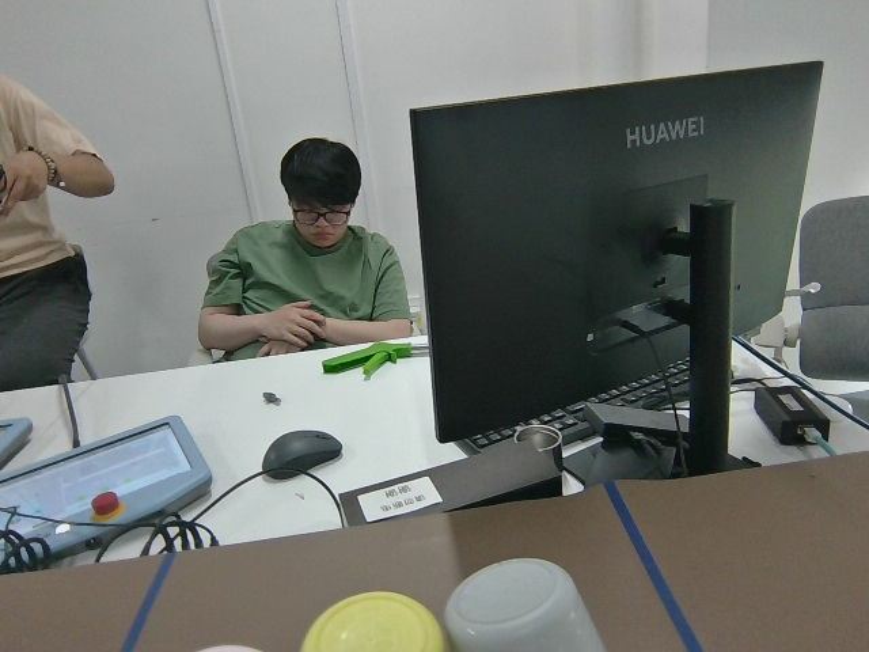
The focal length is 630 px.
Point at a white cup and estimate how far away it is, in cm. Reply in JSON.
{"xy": [518, 605], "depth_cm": 25.5}
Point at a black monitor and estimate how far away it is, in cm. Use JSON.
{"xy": [553, 196], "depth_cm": 57.1}
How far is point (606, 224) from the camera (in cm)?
60.8
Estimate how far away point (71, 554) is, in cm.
72.1
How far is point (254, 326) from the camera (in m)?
1.484
